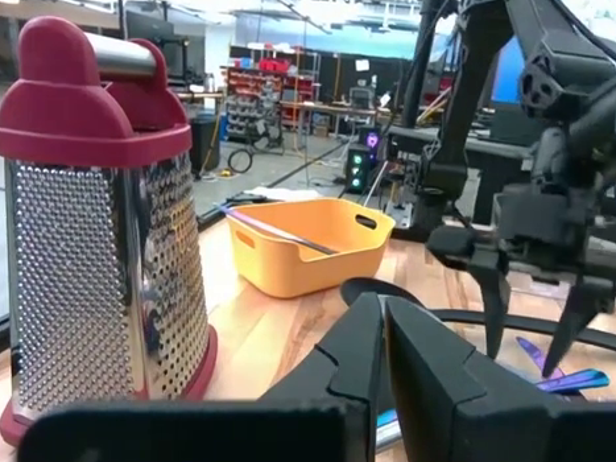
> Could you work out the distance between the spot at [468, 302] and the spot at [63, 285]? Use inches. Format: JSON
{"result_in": 18.0}
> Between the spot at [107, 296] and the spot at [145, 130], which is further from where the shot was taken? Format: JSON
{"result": "spot at [145, 130]"}
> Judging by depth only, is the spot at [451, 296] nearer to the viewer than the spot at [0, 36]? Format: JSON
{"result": true}
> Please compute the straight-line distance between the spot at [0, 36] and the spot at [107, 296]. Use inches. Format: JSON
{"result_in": 219.9}
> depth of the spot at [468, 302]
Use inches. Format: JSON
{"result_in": 21.4}
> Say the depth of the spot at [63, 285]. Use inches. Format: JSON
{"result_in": 10.2}
